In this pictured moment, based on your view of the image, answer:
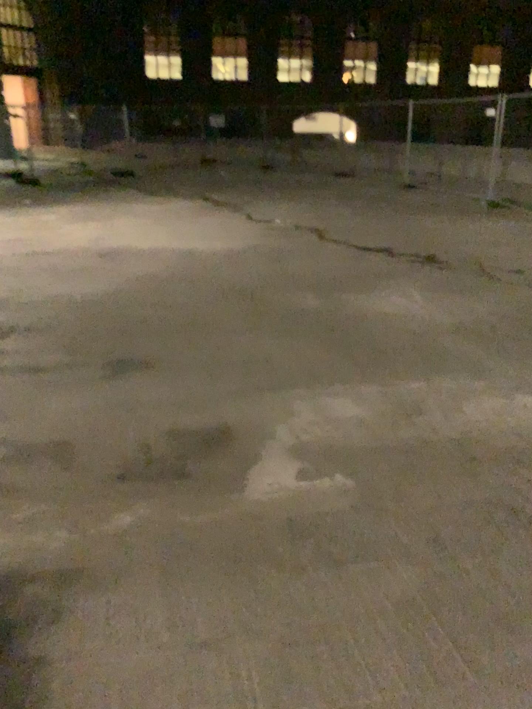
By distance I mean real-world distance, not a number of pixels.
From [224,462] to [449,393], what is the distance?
141 cm

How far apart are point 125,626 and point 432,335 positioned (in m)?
3.13

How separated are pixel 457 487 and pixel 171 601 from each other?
123cm

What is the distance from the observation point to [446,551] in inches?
79.3

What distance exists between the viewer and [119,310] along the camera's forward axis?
473 centimetres

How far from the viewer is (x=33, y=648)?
63.7 inches

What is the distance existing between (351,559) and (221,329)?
254 centimetres

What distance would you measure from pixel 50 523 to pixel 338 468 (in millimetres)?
1165

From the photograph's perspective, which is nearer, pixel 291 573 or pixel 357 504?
pixel 291 573

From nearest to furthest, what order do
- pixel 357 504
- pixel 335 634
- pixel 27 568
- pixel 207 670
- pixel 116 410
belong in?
pixel 207 670 → pixel 335 634 → pixel 27 568 → pixel 357 504 → pixel 116 410

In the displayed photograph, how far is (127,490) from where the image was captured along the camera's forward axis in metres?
2.35

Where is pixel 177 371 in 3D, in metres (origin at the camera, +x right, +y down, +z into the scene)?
(-0.52, 0.15, 3.53)

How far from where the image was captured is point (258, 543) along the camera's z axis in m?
2.06

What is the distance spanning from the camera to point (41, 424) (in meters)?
2.87

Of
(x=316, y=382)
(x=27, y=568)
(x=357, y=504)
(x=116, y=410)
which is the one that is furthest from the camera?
(x=316, y=382)

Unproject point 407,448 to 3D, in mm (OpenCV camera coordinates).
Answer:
(646, 463, 2691)

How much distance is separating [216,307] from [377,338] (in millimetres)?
1384

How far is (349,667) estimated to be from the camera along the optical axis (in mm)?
1572

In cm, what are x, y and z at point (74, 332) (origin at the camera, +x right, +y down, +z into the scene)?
(-135, -10, 421)

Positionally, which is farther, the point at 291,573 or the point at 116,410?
the point at 116,410

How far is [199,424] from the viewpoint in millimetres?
2906

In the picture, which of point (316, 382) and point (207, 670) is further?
point (316, 382)

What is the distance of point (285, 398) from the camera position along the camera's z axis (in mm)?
3193
